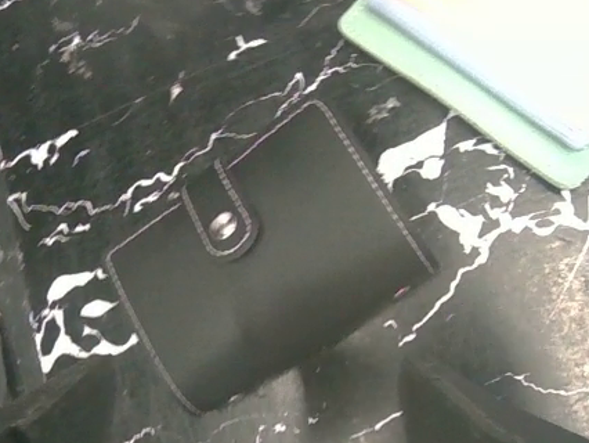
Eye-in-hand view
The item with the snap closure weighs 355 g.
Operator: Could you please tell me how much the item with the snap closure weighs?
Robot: The item with the snap closure weighs 355 g.
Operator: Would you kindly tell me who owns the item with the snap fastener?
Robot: Sorry, the photo can't tell me
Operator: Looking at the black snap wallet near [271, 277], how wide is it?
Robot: roughly 0.101 m
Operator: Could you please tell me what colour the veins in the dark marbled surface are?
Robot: Mostly white
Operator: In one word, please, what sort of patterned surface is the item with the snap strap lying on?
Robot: Marbled
